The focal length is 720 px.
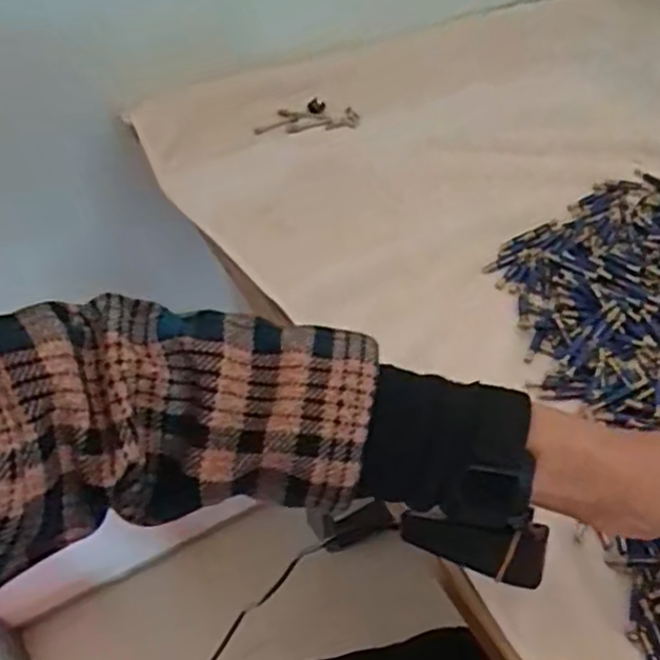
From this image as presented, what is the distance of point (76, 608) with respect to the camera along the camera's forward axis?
1132mm

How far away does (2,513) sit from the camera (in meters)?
0.262

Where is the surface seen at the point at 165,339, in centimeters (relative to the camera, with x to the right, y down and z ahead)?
(-6.4, 0.5, 30.2)

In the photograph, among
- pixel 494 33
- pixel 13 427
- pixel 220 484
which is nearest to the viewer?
pixel 13 427

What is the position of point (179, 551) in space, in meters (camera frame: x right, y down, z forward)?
(-0.237, 0.356, 1.165)

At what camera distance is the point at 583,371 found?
45.5cm

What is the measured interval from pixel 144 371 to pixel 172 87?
422mm

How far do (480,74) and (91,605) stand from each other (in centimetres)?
94.0

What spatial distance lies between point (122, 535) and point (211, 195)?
737 mm

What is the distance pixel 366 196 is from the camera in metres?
0.558

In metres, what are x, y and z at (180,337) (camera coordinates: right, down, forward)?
(-0.058, 0.005, 0.300)

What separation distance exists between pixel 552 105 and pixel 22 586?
1.003 meters

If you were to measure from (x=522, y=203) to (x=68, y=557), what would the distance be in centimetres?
91.1

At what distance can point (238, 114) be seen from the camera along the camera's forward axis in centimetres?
63.5

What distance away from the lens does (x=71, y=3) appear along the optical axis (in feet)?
2.081

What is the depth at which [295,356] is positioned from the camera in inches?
11.91

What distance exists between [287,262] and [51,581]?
0.843 metres

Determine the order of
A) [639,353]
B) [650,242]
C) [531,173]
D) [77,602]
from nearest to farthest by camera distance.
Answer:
[639,353]
[650,242]
[531,173]
[77,602]

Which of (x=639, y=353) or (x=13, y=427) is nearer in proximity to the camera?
(x=13, y=427)

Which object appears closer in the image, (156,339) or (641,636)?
(156,339)

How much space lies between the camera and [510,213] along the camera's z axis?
1.809 feet

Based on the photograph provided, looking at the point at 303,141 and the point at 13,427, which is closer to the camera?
the point at 13,427

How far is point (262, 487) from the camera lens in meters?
0.319
